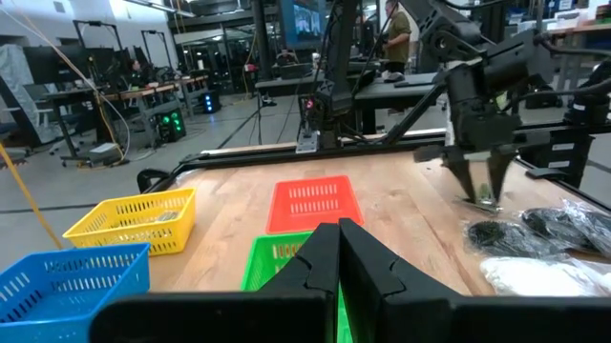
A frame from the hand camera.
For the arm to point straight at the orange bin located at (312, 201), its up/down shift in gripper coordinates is 15 cm down.
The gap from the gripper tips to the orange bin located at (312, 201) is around 38 cm.
